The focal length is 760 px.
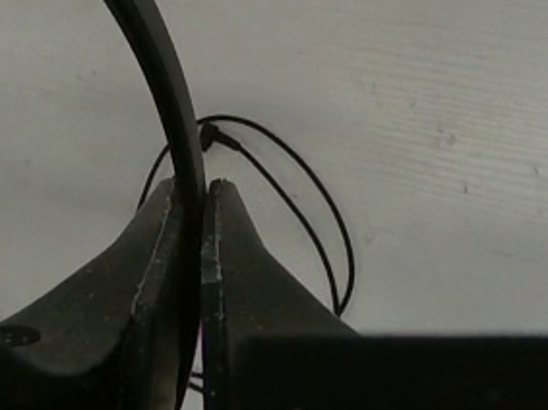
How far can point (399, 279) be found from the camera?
34.7 centimetres

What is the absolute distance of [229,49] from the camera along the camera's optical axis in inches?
14.38

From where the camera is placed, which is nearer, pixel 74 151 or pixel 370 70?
pixel 370 70

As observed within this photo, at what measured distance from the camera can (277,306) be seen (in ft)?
0.288

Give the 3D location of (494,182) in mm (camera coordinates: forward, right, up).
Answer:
(337, 96, 10)

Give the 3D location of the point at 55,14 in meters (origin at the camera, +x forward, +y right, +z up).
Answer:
(0.389, -0.116, 0.101)

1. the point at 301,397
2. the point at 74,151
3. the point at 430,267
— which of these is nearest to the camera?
the point at 301,397

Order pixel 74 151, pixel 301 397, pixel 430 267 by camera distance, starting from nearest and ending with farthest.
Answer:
pixel 301 397, pixel 430 267, pixel 74 151

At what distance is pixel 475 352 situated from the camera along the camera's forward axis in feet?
0.115

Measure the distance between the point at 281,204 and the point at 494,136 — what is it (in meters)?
0.100

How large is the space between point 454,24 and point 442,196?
0.078 meters

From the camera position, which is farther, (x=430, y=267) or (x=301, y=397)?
(x=430, y=267)

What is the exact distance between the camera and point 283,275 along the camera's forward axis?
9.9cm

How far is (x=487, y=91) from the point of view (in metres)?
0.337

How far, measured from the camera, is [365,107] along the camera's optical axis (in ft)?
1.148

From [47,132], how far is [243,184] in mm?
110

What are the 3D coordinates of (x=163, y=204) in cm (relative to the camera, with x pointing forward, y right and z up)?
(12.8, -1.9, 0.0)

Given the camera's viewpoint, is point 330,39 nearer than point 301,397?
No

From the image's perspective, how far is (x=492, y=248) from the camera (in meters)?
0.337

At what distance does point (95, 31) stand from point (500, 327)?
240 millimetres

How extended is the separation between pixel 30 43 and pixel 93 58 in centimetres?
4.0

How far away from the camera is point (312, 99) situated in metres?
0.356

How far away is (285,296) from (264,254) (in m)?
0.016
